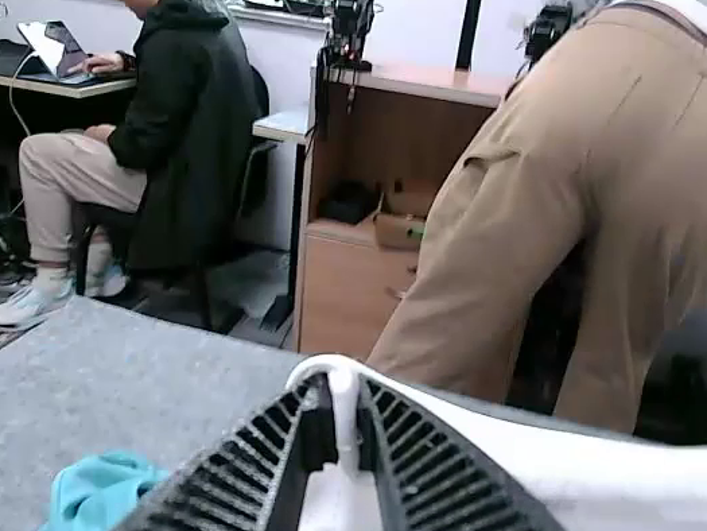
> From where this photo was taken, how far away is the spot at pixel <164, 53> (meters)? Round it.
1.39m
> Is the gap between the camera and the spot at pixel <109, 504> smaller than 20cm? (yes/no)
no
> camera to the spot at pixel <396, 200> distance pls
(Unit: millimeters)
1287mm
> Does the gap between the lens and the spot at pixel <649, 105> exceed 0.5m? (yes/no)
yes
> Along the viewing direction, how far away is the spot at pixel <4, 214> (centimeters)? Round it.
183cm
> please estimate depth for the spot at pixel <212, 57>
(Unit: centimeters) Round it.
142cm
